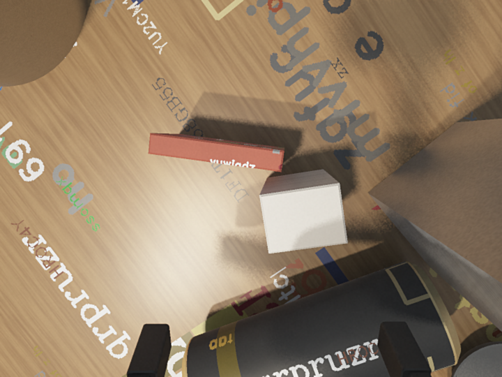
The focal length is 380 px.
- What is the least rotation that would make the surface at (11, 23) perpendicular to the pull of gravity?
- Around 90°
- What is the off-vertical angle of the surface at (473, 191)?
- Around 0°
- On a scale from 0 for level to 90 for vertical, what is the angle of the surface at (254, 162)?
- Around 0°
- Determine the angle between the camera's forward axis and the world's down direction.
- Around 9°
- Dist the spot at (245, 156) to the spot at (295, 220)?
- Around 1.5 inches
